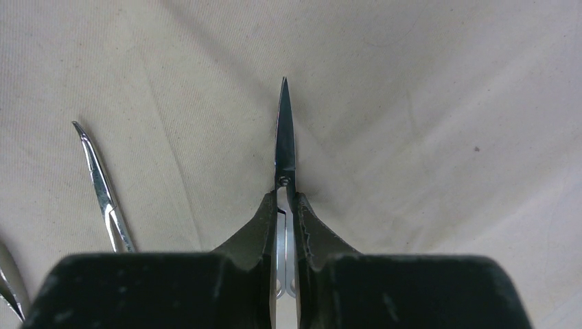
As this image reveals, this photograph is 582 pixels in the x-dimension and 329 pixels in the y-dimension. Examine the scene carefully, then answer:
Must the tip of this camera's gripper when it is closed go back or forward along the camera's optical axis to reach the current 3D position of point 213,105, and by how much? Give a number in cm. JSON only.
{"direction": "back", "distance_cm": 2.8}

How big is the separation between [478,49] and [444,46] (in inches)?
0.71

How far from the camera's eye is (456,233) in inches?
7.52

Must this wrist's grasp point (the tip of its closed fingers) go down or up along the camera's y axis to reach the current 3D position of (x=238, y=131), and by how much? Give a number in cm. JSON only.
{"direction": "up", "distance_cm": 3.2}

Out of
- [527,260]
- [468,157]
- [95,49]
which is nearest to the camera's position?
[95,49]

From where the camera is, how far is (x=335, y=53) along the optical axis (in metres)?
0.122

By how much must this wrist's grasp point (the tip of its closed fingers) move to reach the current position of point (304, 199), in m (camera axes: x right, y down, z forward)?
(0.008, -0.001, -0.017)

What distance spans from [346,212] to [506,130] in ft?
0.320

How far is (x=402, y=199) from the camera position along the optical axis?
0.167 m

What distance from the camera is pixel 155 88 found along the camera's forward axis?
11.4cm

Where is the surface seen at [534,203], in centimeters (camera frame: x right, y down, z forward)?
(16.2, 2.5, 19.4)

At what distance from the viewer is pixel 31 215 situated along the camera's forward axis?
0.423 ft

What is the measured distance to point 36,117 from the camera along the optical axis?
11.1 centimetres

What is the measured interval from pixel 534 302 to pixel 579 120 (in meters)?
0.179

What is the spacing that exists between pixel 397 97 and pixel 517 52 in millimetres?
62

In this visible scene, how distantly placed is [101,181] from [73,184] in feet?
0.039

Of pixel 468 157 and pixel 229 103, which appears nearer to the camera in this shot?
pixel 229 103

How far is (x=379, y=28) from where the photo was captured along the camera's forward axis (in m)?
0.121

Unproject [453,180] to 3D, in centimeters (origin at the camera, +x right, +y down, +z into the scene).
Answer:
(9.4, 0.9, 16.9)

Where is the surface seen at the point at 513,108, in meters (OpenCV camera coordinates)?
(0.117, -0.030, 0.153)

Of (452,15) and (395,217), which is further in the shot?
(395,217)

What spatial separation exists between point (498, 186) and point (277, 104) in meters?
0.147

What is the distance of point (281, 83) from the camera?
123mm

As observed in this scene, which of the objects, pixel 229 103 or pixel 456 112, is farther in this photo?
pixel 456 112

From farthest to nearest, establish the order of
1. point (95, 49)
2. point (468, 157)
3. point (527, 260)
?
point (527, 260) > point (468, 157) > point (95, 49)

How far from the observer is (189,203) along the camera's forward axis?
14.1 cm

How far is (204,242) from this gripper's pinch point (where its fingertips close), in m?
0.048
